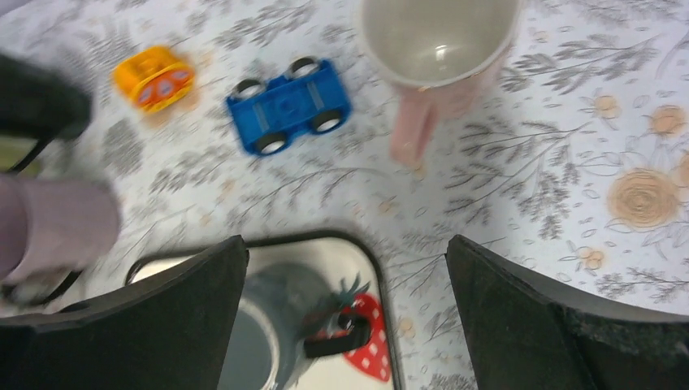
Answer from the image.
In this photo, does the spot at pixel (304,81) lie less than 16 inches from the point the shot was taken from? yep
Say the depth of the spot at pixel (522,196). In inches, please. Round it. approx. 10 inches
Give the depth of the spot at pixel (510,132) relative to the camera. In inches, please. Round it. approx. 10 inches
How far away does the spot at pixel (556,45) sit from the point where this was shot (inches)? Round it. approx. 10 inches
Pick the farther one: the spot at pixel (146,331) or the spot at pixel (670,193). the spot at pixel (670,193)
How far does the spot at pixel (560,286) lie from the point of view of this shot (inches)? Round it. approx. 4 inches
